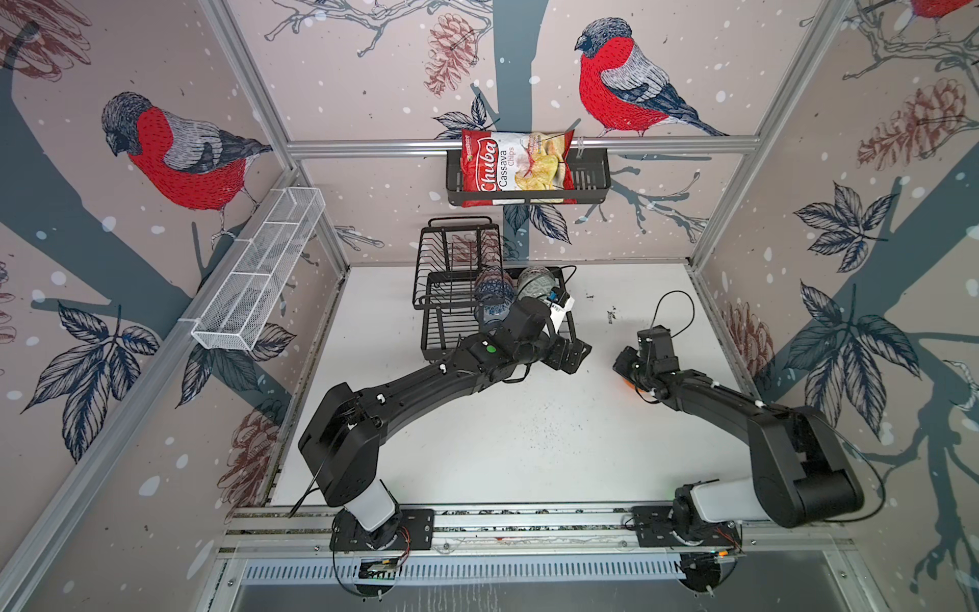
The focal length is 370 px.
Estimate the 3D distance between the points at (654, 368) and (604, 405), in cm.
24.2
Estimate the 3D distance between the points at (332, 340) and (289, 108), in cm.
61.2
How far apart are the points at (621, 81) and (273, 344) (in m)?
1.065
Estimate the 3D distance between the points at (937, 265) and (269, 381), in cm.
130.7
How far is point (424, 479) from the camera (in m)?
0.819
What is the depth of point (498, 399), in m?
0.935
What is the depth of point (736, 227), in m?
1.126
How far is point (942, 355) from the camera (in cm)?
57.3
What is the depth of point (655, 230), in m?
1.217
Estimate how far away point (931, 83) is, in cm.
57.8
